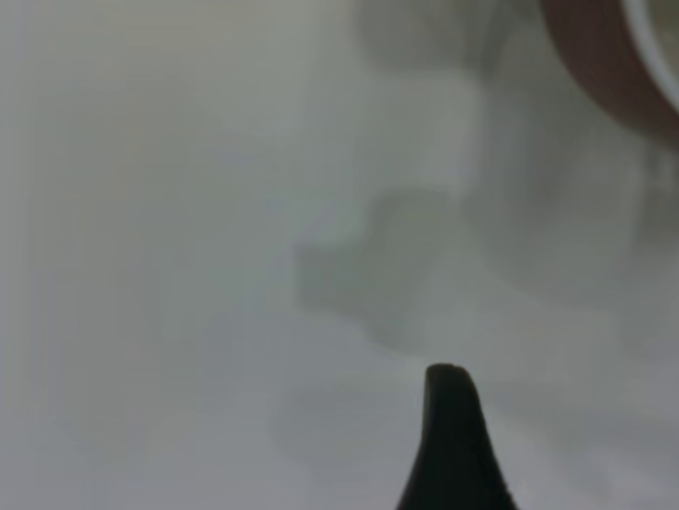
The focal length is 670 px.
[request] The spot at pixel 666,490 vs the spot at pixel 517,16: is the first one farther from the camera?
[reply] Yes
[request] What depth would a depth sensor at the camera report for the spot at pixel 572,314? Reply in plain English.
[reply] The camera sees the spot at pixel 572,314 at a depth of 22.9 cm.
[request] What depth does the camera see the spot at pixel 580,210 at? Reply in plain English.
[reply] The spot at pixel 580,210 is at a depth of 21.6 cm.
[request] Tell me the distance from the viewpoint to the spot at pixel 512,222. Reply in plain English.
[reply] The camera is separated from the spot at pixel 512,222 by 22.2 cm.
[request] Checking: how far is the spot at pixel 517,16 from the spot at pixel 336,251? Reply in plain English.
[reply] A string stretched from the spot at pixel 517,16 to the spot at pixel 336,251 would measure 9.5 cm.
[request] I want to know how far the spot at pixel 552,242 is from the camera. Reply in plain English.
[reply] Looking through the camera, the spot at pixel 552,242 is about 22.1 cm away.
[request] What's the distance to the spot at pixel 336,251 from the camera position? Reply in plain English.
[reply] The z-distance from the camera to the spot at pixel 336,251 is 23.7 cm.
